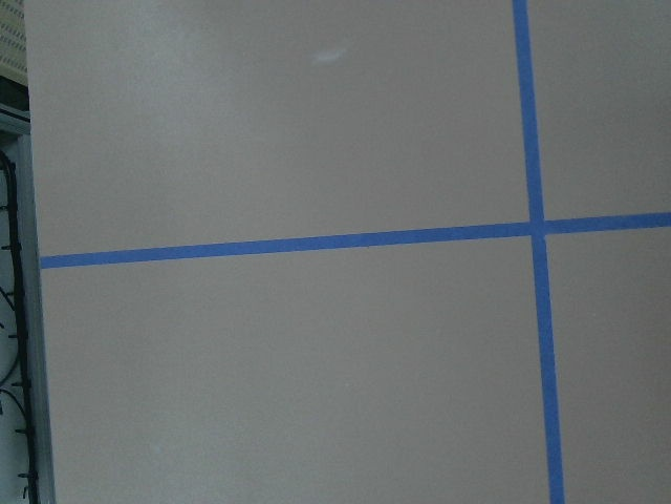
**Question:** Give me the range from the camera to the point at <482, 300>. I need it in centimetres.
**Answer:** 35.7 cm

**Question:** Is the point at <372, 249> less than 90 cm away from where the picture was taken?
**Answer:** yes

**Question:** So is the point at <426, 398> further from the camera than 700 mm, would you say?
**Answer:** no

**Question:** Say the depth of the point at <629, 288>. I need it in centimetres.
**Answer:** 34.2 cm

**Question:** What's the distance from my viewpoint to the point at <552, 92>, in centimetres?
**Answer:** 34.8 cm

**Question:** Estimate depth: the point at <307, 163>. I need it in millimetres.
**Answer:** 373 mm

